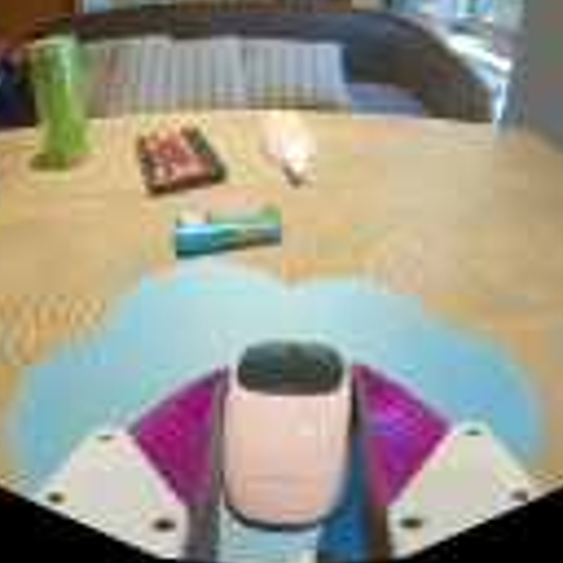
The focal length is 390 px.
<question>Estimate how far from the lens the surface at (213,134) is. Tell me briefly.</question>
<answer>Depth: 45.5 centimetres.</answer>
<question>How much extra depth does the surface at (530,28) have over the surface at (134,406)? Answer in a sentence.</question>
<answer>I'd say 64.7 centimetres.</answer>
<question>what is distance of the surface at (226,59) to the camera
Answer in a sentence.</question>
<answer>It's 106.7 centimetres away.</answer>
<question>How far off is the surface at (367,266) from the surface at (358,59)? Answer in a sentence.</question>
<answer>I get 124.7 centimetres.</answer>
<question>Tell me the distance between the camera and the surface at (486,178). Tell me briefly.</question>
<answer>Looks like 41.4 centimetres.</answer>
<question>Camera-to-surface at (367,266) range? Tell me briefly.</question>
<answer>Somewhere near 29.2 centimetres.</answer>
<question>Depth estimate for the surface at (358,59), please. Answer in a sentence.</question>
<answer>It's 122.6 centimetres away.</answer>
